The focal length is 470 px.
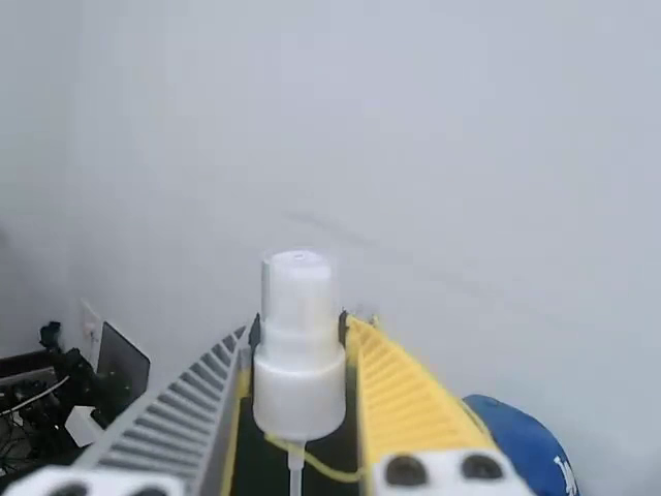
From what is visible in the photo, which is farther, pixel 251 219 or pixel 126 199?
pixel 126 199

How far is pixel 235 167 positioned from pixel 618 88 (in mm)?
772

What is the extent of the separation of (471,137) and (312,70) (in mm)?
372

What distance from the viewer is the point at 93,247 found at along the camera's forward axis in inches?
62.95

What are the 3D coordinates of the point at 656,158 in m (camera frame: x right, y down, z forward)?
(0.433, -0.108, 0.602)

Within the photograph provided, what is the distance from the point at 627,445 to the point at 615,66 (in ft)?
1.677

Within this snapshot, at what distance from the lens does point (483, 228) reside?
0.754m

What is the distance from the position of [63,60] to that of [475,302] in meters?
1.511

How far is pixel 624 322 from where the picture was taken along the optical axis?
24.96 inches

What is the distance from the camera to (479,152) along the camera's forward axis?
75.0cm

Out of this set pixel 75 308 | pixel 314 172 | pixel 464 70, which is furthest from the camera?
pixel 75 308

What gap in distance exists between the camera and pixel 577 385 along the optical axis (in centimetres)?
67.3

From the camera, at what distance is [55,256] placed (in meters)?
1.768

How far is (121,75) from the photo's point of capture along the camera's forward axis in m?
1.393

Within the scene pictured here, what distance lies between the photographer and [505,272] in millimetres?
734

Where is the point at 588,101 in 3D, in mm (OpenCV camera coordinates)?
(372, -194, 650)

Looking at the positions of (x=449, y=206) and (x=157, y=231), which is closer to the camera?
(x=449, y=206)
